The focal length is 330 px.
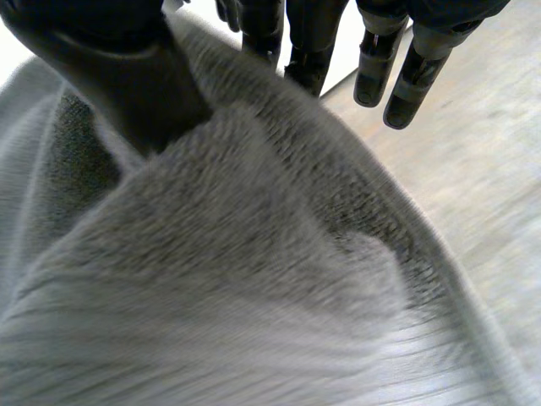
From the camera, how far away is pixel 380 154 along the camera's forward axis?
765mm

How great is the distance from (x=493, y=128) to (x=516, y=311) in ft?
1.196

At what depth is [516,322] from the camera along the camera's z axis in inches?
19.02

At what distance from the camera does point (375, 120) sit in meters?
0.830

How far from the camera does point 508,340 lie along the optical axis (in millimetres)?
477

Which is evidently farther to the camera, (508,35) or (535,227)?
(508,35)

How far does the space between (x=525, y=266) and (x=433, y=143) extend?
30.5 cm

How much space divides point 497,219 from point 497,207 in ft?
0.078

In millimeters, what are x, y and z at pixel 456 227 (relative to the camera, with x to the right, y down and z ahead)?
(340, 48, 597)

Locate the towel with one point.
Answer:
(237, 279)

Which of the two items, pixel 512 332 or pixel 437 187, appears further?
pixel 437 187

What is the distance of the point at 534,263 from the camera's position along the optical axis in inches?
20.15

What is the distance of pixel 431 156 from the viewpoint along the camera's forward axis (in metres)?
0.698

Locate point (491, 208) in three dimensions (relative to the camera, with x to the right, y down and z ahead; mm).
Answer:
(397, 15, 585)

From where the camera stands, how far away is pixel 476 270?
0.545 m

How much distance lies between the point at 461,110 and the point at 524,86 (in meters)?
0.119

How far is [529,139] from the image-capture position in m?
0.616
